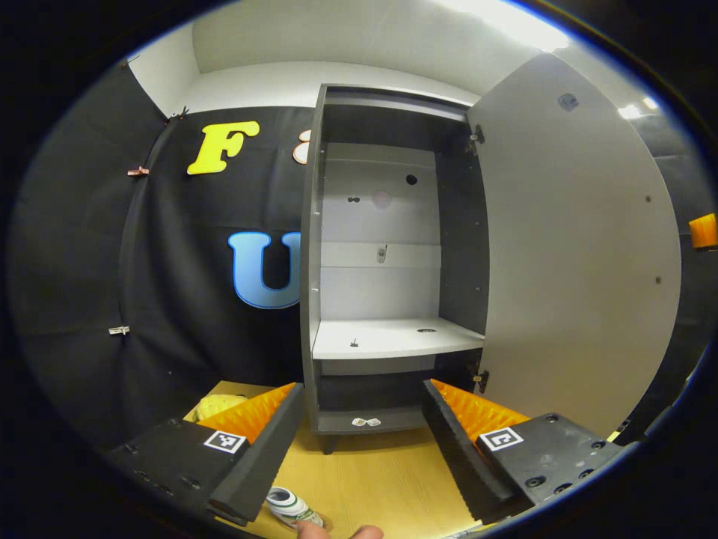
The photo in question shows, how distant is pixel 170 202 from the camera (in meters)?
0.684

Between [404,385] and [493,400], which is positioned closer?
[493,400]

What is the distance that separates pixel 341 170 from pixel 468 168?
14.47 inches

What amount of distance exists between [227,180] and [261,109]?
1.510 feet

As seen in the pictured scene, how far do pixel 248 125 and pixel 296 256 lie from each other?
0.709 meters

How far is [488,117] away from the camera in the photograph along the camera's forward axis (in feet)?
1.141

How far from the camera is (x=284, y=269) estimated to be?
0.775 metres

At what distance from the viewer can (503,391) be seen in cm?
31.7

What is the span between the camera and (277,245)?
0.772m

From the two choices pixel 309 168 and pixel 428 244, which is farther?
pixel 428 244

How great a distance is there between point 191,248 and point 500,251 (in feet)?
3.043

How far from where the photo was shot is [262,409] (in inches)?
4.13

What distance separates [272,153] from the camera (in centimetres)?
79.7

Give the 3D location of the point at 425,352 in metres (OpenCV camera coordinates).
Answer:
(0.118, 0.168, 0.391)

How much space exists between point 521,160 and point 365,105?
349mm

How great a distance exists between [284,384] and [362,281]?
0.547 m

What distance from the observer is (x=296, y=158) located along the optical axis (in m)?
0.820

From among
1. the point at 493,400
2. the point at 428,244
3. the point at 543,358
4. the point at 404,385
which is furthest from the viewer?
the point at 428,244

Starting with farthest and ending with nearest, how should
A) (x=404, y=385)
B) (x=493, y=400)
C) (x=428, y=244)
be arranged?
1. (x=428, y=244)
2. (x=404, y=385)
3. (x=493, y=400)

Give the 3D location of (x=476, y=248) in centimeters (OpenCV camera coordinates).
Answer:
(25.7, -5.4, 47.7)

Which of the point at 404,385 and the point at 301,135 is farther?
the point at 301,135

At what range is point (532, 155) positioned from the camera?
265 millimetres

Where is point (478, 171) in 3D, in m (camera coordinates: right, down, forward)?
(0.265, -0.248, 0.444)
